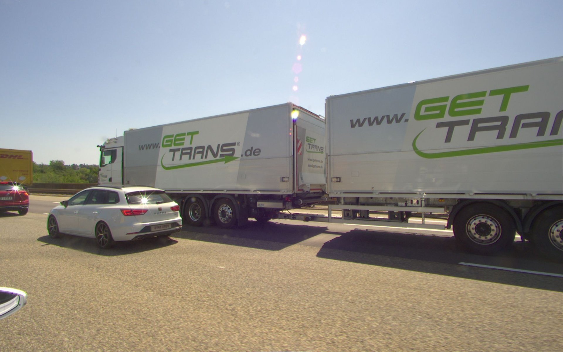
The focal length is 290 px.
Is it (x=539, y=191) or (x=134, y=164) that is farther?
(x=134, y=164)

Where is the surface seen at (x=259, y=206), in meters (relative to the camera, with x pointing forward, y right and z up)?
(8.86, -0.68, -0.76)

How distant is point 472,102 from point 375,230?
4.51 metres

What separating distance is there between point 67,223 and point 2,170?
21420mm

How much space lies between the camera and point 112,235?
6479 millimetres

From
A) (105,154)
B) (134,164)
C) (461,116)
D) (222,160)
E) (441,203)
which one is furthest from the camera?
(105,154)

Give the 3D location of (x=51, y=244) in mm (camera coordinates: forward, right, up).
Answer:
(7166, -5744, -1503)

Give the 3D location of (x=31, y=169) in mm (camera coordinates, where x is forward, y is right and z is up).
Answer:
(23515, -20447, 900)

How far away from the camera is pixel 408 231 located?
8.82 metres

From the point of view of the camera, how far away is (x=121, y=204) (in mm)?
6615

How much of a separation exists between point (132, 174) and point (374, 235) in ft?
32.0

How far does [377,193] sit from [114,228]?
6.09 m

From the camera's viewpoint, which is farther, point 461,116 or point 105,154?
point 105,154

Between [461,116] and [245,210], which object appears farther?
[245,210]

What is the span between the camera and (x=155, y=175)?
437 inches

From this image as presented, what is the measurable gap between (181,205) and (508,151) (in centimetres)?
738

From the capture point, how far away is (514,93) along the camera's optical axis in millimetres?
5526

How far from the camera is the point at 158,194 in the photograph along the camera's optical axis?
7.20 m

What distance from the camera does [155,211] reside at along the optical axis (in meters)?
6.73

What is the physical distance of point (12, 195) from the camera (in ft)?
44.2

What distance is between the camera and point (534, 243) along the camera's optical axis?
7.04 meters

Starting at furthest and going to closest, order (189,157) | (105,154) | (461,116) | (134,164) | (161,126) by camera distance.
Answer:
(105,154)
(134,164)
(161,126)
(189,157)
(461,116)

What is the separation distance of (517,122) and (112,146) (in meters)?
14.2
